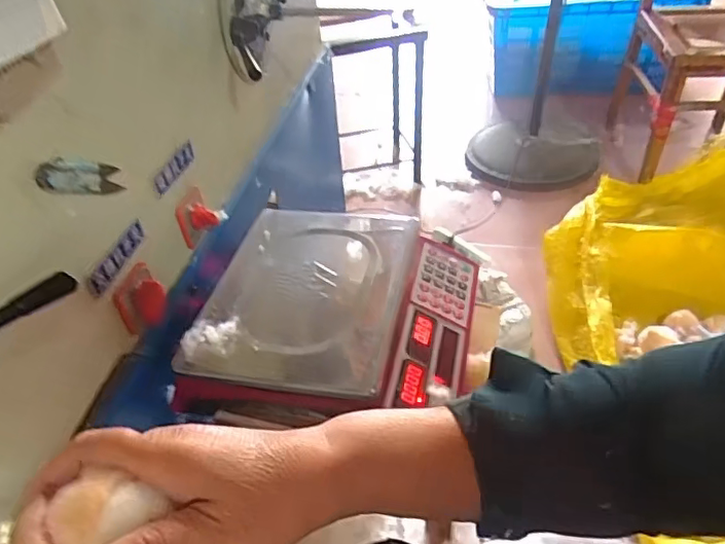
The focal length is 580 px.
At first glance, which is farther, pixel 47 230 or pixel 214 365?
pixel 214 365

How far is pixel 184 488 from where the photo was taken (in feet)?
0.83

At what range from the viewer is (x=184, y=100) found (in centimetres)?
73.7

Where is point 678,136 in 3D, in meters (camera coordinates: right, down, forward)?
(1.102, -0.474, 1.997)

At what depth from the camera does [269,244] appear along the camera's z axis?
0.75 m

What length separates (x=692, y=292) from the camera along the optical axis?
135.7 centimetres

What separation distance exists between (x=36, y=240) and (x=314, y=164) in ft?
4.15

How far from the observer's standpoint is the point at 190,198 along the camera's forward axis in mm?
718

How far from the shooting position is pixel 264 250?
0.75 meters

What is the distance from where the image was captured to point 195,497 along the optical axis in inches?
9.93

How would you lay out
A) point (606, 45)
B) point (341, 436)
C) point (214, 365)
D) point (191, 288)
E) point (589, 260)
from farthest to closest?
point (606, 45) > point (589, 260) > point (191, 288) > point (214, 365) > point (341, 436)

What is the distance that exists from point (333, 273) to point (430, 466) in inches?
17.07

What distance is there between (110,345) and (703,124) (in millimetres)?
2080

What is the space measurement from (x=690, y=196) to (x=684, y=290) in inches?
17.81

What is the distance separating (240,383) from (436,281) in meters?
0.28

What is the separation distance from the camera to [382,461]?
0.924ft

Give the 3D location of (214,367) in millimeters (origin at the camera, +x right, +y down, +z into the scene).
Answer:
(-160, 103, 624)

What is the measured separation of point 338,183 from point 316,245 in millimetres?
1067

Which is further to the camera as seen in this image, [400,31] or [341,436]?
[400,31]

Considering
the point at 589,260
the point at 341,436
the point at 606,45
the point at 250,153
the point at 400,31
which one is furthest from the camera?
the point at 606,45

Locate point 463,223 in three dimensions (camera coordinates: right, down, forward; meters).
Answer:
(0.290, -0.139, 1.656)

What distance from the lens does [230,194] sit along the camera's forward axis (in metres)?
0.83

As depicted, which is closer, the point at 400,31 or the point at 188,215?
the point at 188,215
